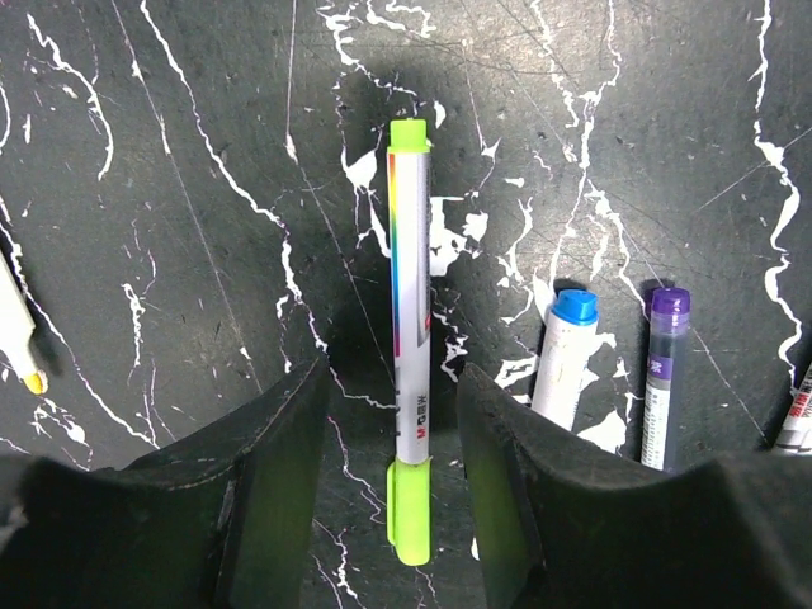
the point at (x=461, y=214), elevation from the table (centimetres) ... 0
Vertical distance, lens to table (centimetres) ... 14
